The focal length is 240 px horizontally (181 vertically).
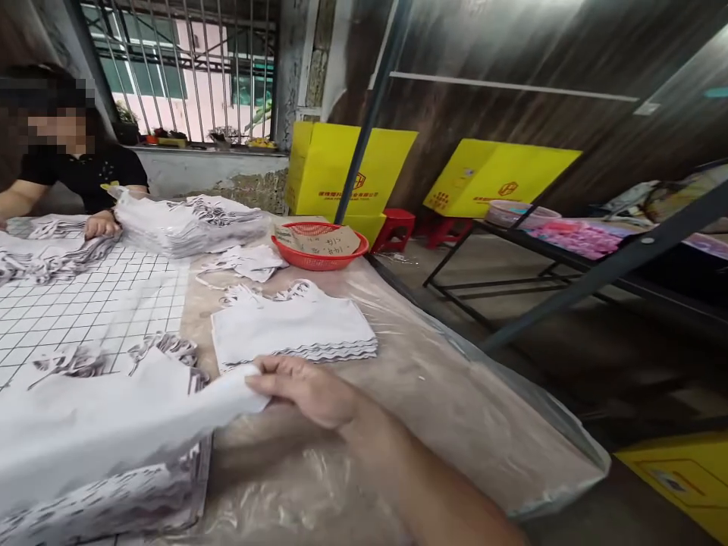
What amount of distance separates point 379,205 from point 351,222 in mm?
273

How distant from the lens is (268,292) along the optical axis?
23.44 inches

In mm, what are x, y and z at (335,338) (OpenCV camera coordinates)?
(-55, 169, 469)

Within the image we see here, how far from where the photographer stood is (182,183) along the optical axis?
4.936 feet

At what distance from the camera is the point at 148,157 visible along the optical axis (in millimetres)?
1365

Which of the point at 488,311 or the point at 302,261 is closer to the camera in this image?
the point at 302,261

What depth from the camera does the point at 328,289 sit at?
0.687 metres

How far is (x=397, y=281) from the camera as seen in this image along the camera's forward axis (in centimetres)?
80.1

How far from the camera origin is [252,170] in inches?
66.45

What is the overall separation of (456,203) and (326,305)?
87.62 inches

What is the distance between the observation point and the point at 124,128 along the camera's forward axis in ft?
4.092

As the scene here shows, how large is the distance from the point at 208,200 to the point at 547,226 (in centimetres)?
170.4

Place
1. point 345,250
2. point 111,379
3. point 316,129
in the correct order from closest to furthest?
point 111,379 < point 345,250 < point 316,129

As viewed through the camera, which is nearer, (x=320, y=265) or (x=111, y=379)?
(x=111, y=379)

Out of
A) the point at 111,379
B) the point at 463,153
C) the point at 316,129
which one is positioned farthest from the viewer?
the point at 463,153

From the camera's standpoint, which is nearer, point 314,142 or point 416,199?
point 314,142

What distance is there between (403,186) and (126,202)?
235.0cm

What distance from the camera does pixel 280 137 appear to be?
5.921ft

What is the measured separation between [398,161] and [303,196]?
66.8cm

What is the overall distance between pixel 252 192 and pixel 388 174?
1010 mm

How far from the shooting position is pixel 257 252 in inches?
27.65

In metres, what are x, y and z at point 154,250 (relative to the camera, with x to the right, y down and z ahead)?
(-0.671, -0.101, 0.629)

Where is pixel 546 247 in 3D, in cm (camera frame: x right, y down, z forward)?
(81.9, -15.8, 149.1)
